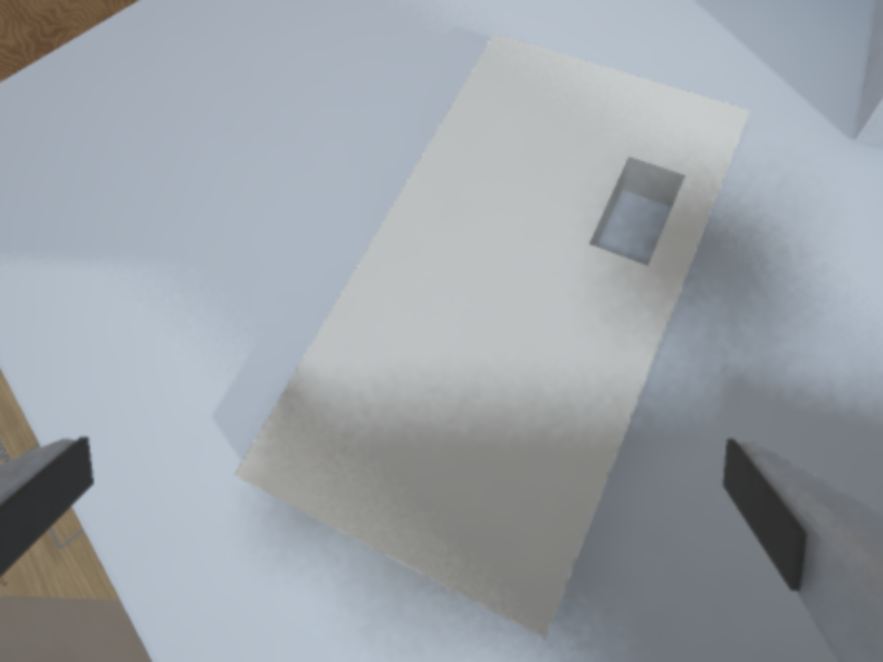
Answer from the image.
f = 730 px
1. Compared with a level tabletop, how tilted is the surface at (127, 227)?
Approx. 0°
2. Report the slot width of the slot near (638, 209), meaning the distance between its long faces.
Approx. 1.5cm
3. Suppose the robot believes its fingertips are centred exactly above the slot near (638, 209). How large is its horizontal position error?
Approx. 8.5cm
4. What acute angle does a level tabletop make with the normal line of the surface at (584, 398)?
Approx. 90°
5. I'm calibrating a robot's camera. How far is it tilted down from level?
Approx. 68°
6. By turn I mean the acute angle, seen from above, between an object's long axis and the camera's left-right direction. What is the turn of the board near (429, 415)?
Approx. 63°
